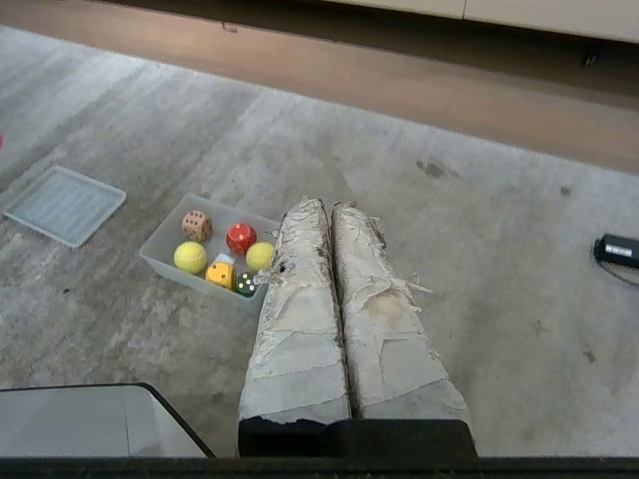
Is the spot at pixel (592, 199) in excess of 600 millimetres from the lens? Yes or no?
yes
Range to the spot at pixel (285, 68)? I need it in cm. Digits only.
135.0
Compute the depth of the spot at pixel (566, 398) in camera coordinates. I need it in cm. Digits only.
71.0
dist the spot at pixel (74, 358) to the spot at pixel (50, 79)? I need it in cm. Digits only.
110.0
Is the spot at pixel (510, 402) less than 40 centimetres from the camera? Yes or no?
no
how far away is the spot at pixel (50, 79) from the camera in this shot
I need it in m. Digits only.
1.400
